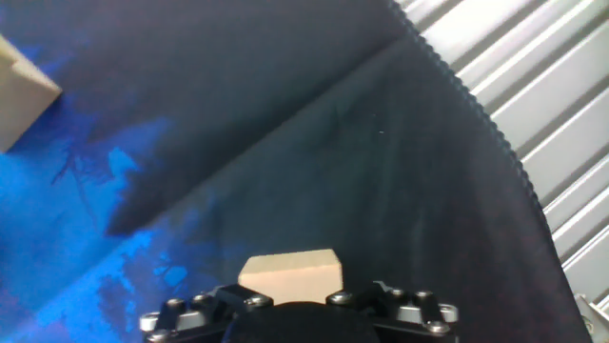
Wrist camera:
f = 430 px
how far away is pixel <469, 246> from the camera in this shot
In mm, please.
313 mm
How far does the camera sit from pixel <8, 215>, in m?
0.301 m
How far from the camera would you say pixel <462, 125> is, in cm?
31.8 cm
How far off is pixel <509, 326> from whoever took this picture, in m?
0.311 m
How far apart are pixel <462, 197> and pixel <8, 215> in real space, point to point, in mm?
323 mm
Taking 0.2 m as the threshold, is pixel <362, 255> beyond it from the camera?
Yep
